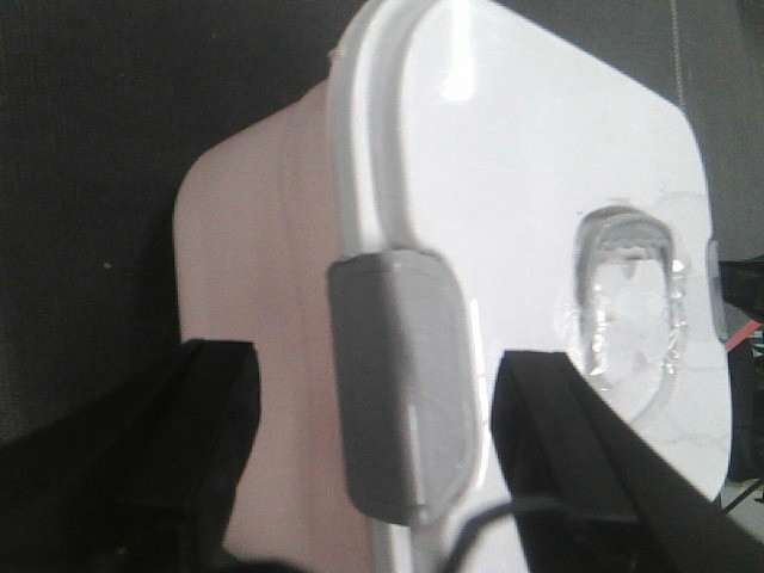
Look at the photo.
narrower than 2.3 centimeters, the grey latch at pixel (x=399, y=322)? Answer yes or no. -> no
Give me the depth of the grey latch at pixel (x=399, y=322). -> Approximately 15.4 centimeters.
In the real world, how long is the grey latch at pixel (x=399, y=322)? -> 6.9 centimeters or so.
